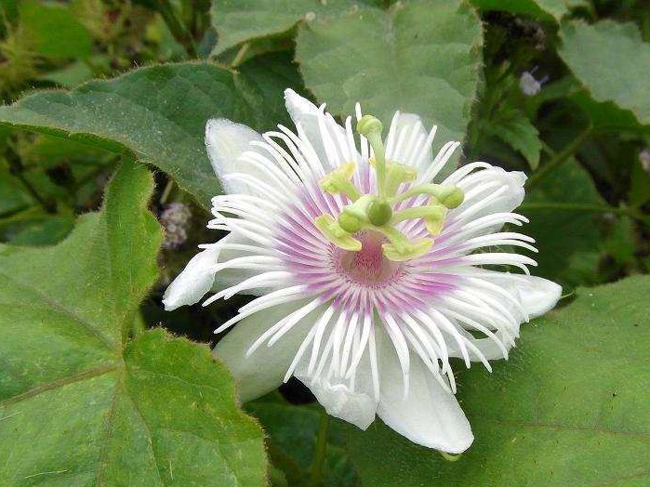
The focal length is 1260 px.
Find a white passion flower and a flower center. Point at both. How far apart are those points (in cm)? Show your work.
White passion flower: at (361, 267), depth ≈ 14.3 cm
Flower center: at (383, 204), depth ≈ 13.7 cm
Difference in the image plane ≈ 0.7 cm
Depth difference = 14.3 - 13.7 = 0.6 cm
Distance = √(difference in the image plane² + depth difference²) = √(0.7² + 0.6²) = 0.9 cm
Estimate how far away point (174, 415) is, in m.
0.130
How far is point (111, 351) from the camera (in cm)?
13.7
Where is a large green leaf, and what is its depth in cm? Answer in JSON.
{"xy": [153, 112], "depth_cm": 15.1}
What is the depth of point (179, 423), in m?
0.130
